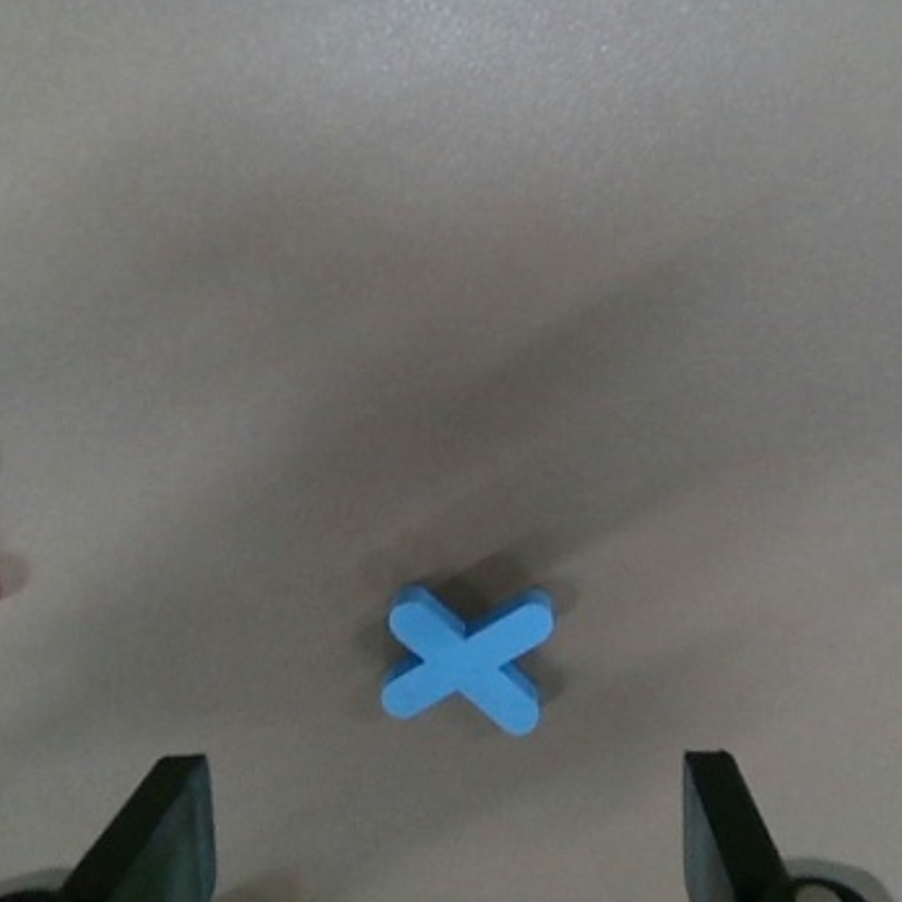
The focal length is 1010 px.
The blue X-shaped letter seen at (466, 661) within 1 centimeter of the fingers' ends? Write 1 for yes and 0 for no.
0
